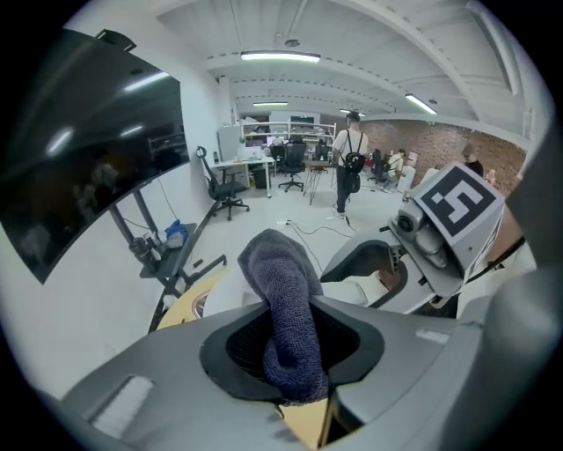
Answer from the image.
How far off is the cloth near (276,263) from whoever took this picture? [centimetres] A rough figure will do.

11 cm

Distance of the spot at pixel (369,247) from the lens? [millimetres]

145 mm

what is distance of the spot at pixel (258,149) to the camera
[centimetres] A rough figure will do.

225 cm

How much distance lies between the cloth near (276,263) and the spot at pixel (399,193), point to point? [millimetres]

4741 mm

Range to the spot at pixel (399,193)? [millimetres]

3195 mm

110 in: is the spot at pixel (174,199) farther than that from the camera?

No

